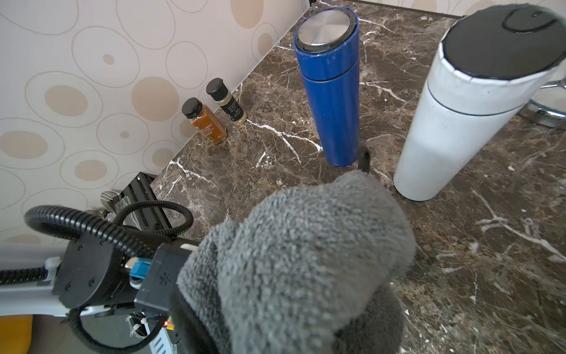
Distance, the surface at <515, 332> to the surface at <72, 114> (cm)? Roughly is fine. Number only.
77
Checking: how far is the surface at <118, 85> from my camera right now (cm)? Roughly is fine. Number only.
43
In this image, which is closer: the surface at <246, 31> or the surface at <72, 114>?
surface at <72, 114>
Which one is farther, camera-wise: the surface at <223, 148> or the surface at <515, 332>?
surface at <223, 148>
